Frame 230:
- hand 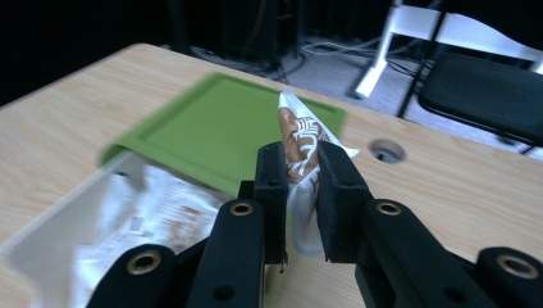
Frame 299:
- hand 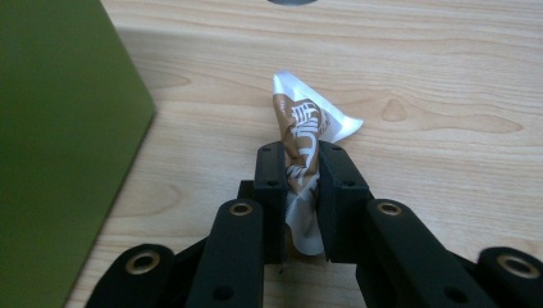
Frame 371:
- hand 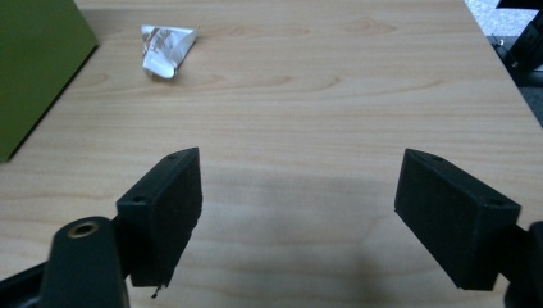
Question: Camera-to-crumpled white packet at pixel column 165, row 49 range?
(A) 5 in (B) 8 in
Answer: (B) 8 in

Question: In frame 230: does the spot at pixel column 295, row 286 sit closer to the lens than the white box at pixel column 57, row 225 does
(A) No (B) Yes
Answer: (A) No

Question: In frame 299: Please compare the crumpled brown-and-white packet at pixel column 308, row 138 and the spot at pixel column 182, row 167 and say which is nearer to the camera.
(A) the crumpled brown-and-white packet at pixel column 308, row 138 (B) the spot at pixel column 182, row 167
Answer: (A) the crumpled brown-and-white packet at pixel column 308, row 138

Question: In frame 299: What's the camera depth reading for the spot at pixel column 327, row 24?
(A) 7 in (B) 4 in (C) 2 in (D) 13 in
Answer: (A) 7 in

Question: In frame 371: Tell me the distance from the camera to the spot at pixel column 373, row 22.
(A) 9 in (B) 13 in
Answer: (A) 9 in

